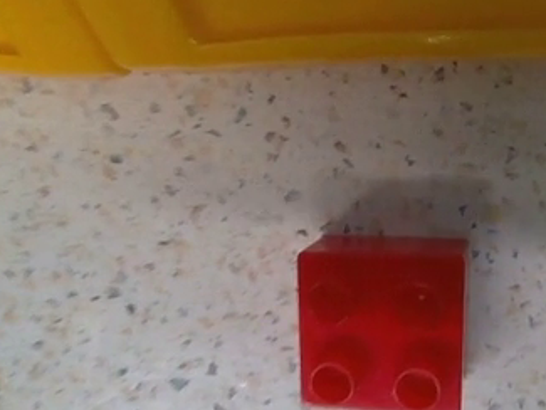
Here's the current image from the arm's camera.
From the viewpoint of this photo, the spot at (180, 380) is 15.9 centimetres away.
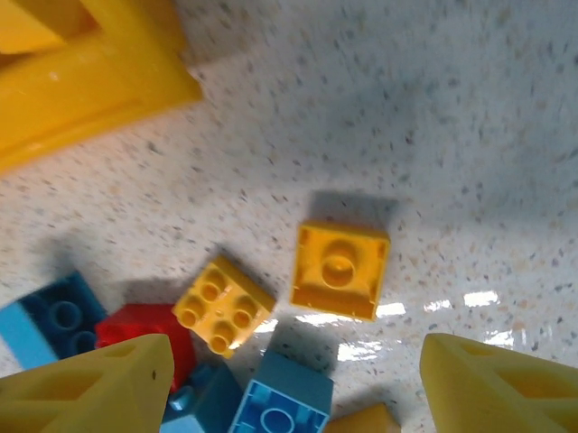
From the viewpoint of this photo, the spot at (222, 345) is 14.6 centimetres away.
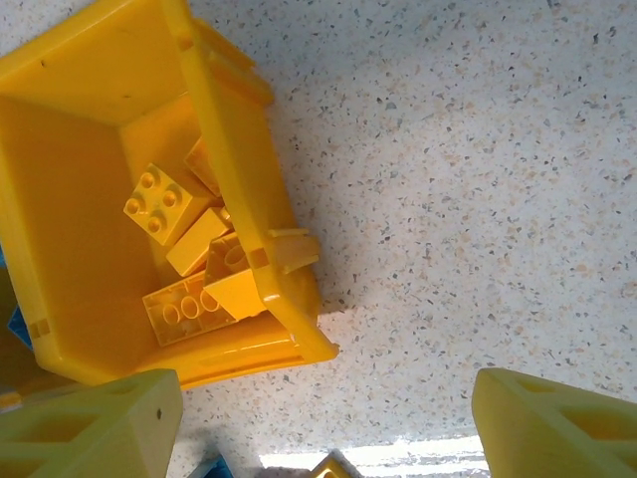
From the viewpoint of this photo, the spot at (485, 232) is 19.4 centimetres away.
